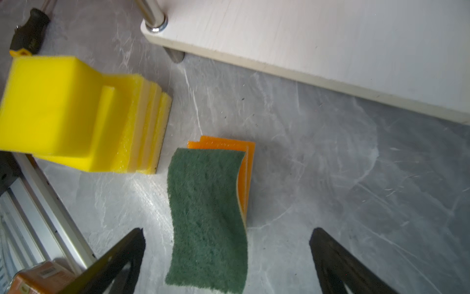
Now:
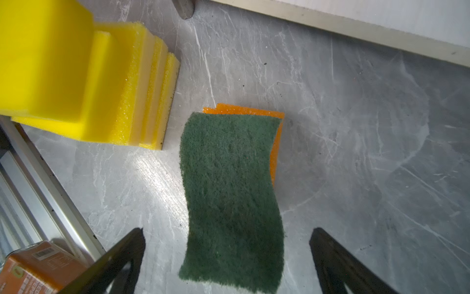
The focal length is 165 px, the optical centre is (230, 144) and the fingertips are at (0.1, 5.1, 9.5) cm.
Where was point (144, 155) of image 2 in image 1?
[140, 179]
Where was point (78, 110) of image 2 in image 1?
[88, 148]
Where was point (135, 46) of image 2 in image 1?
[133, 93]
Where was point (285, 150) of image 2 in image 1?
[261, 172]
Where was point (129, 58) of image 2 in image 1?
[129, 102]
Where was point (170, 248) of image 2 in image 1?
[162, 263]
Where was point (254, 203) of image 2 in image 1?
[225, 219]
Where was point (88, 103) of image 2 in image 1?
[96, 142]
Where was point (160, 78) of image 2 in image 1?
[154, 114]
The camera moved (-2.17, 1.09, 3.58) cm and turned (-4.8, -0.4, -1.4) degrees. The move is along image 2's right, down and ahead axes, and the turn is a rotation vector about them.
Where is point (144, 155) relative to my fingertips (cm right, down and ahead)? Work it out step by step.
Same point in image 1: (140, 179)
Lens distortion: small
Without the rotation = (140, 179) rotated by (4.8, 0.4, 1.4) degrees = (142, 163)
Parallax in y = 163 - 155 = 8 px, too small to triangulate
Estimated depth ≈ 22.2 cm
Right of the camera = (x - centre x) · depth / focal length = (144 - 230) · 22.2 / 165 = -11.6 cm
Down from the camera = (y - centre y) · depth / focal length = (155 - 144) · 22.2 / 165 = 1.5 cm
Offset = (right, down, depth) - fingertips = (-11.6, 1.5, 22.2) - (0.1, 5.1, 9.5) = (-11.7, -3.6, 12.7) cm
Would closing now pinch that exact spot? no
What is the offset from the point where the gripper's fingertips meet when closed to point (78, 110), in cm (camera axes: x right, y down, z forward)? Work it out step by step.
Same point in image 1: (88, 148)
Lens distortion: small, but non-square pixels can throw off triangulation
Estimated depth ≈ 12.9 cm
Right of the camera ≈ -11.9 cm
Down from the camera ≈ -2.4 cm
Offset = (right, down, depth) - fingertips = (-11.9, -2.4, 12.9) - (0.1, 5.1, 9.5) = (-12.0, -7.5, 3.4) cm
Would closing now pinch that exact spot? no
